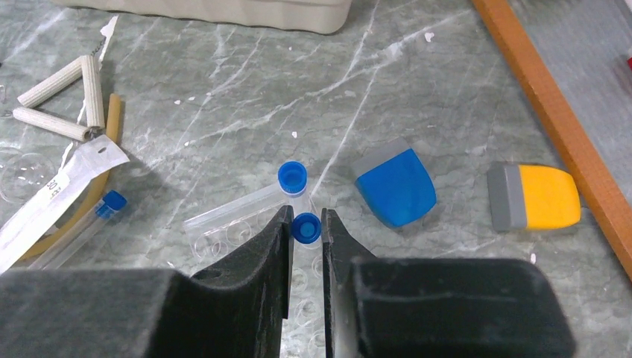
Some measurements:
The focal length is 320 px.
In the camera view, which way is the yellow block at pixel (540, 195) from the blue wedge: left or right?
right

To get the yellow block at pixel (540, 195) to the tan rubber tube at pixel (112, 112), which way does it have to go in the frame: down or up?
up

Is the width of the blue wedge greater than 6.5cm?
no

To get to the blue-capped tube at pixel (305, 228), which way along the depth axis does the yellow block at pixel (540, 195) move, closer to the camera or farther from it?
closer

